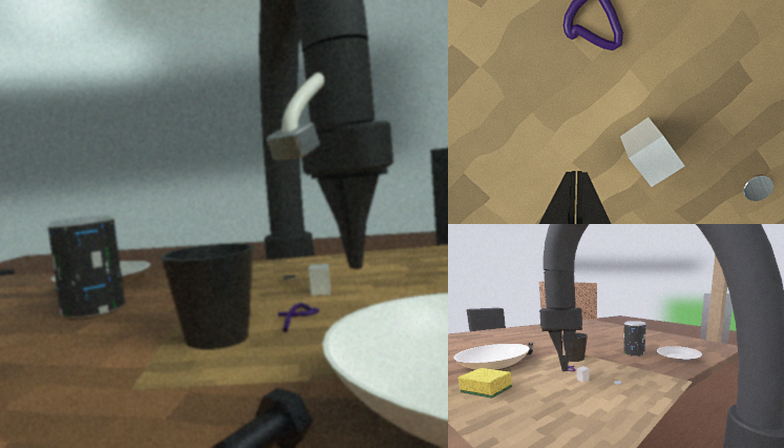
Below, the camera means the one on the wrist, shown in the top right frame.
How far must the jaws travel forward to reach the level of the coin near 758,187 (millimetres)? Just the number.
29
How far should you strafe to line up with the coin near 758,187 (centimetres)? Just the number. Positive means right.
+12.2
